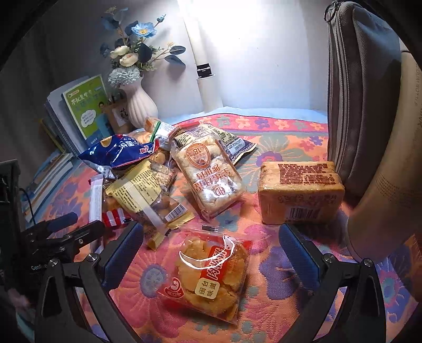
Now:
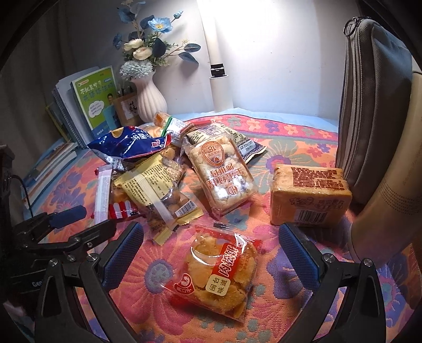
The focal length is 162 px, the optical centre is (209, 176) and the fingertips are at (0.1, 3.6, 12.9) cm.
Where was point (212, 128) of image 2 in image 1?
[199, 130]
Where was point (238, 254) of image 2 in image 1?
[226, 257]
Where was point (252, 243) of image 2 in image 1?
[242, 244]
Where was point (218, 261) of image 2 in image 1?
[207, 264]
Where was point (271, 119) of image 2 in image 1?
[261, 115]
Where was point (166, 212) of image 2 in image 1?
[156, 218]
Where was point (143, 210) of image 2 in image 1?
[135, 217]
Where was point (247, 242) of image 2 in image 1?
[235, 244]
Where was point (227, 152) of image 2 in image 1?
[213, 153]
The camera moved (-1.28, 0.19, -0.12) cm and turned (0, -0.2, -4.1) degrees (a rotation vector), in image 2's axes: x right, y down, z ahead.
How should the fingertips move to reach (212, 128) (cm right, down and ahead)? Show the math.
In image 1: (199, 130)
Lens distortion: small
Corrected for the turn = (199, 130) rotated by (0, 0.2, 4.1) degrees = (203, 129)
Parallax in x = 203 - 212 = -9 px, too small to triangulate
Depth ≈ 22.8 cm
Right of the camera ≈ 0.5 cm
Down from the camera ≈ -6.9 cm
From the fingertips = (right, down, depth) - fingertips = (0.5, -6.9, 22.8) - (0.1, 3.6, 12.9) = (0.4, -10.5, 9.9) cm
Would closing now pinch that exact spot? no
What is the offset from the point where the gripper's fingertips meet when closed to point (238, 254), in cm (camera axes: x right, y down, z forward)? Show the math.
In image 1: (226, 257)
Lens distortion: too large to triangulate
Depth ≈ 11.2 cm
Right of the camera ≈ 2.1 cm
Down from the camera ≈ 5.9 cm
From the fingertips = (right, down, depth) - fingertips = (2.1, 5.9, 11.2) - (0.1, 3.6, 12.9) = (2.0, 2.3, -1.7) cm
Would closing now pinch that exact spot? maybe
